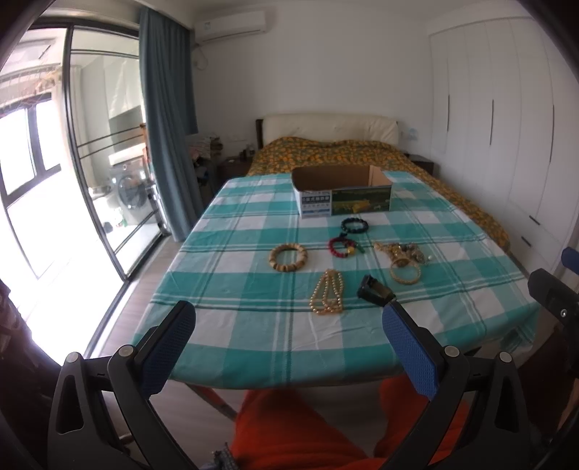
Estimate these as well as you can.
Operator: Depth of the spot at (228,81) from the viewer?
Robot: 2.16 m.
Operator: The spot at (442,175): less than 1 m from camera? (Y/N)
Robot: N.
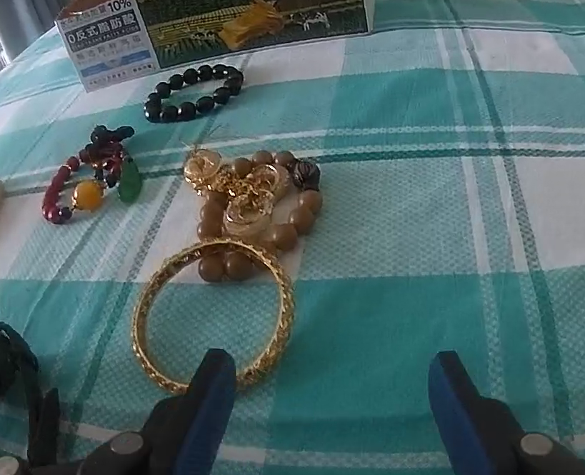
Operator: Depth of the spot at (437,211) from the viewer?
Robot: 0.19 m.
Operator: The spot at (185,68): less than 0.2 m from camera? (Y/N)
Robot: N.
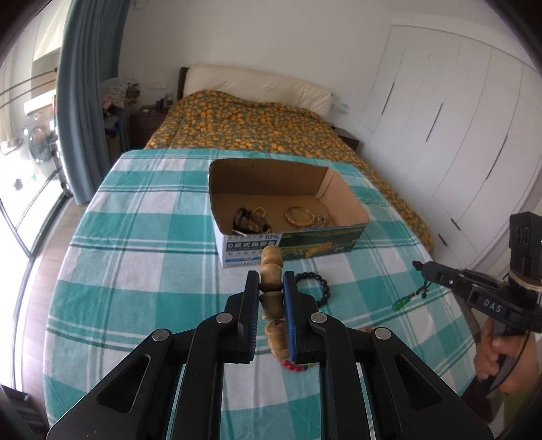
Operator: Depth of the spot at (414,151) from the viewer?
Robot: 1.76 m.
Operator: The spot at (236,167): less than 1 m from camera? (Y/N)
Robot: Y.
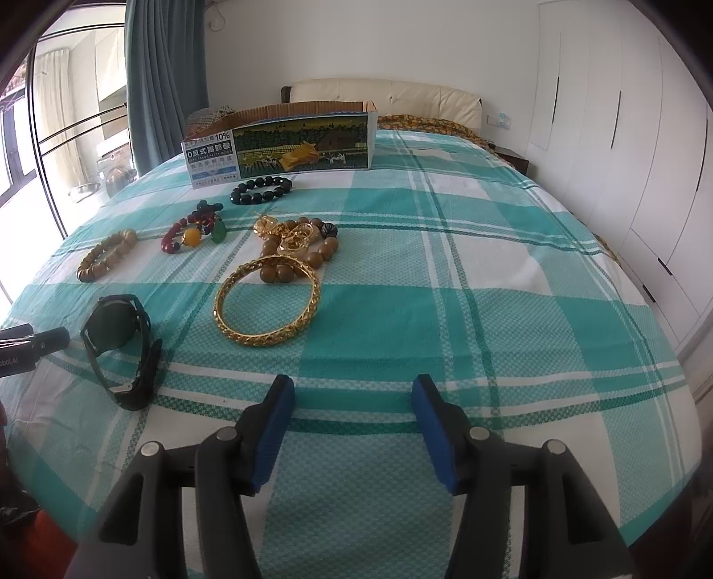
Operator: Depth of the spot at (205,289) from the viewer?
Robot: 0.18 m.
Operator: The spot at (305,173): less than 0.6 m from camera? (Y/N)
Robot: Y.
